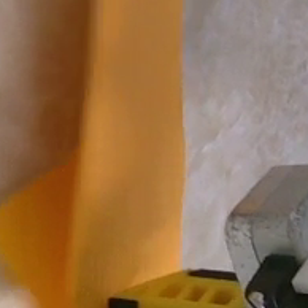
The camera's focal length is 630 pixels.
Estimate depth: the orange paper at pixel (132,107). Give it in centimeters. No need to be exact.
30
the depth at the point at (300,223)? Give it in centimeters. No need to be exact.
17
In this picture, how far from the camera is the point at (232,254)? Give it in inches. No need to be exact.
7
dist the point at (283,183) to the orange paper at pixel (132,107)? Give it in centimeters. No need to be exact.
12
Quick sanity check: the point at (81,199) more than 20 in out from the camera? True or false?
false
